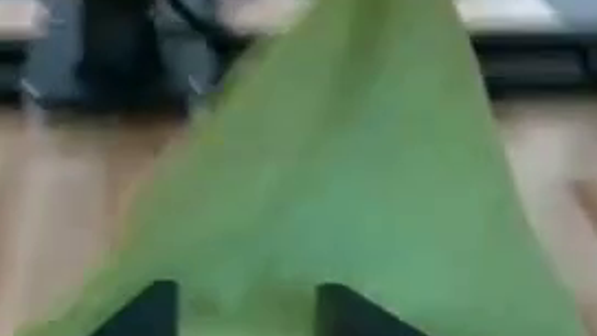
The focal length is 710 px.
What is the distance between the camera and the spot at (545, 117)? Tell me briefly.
That's 493 mm.
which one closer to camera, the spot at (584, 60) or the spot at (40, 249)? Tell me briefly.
The nearer one is the spot at (40, 249).
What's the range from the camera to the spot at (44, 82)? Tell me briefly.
Roughly 435 mm from the viewpoint.
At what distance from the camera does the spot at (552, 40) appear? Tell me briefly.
The depth is 538 mm.
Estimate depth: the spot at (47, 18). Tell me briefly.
Looks like 487 mm.
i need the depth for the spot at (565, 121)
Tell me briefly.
It's roughly 490 mm from the lens.
